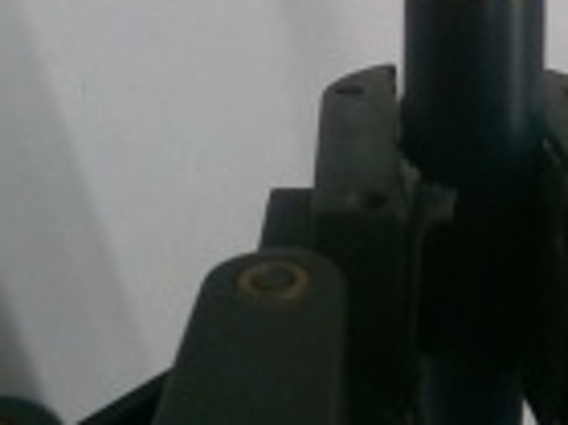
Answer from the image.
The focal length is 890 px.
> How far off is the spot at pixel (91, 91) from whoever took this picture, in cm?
14.7 centimetres
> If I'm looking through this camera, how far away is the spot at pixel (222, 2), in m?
0.164 metres
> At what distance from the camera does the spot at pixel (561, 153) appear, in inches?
3.3 inches
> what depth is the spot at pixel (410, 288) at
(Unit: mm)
79 millimetres
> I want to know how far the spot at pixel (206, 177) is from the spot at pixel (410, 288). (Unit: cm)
8.6 centimetres
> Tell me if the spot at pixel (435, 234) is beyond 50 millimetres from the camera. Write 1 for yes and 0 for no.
1
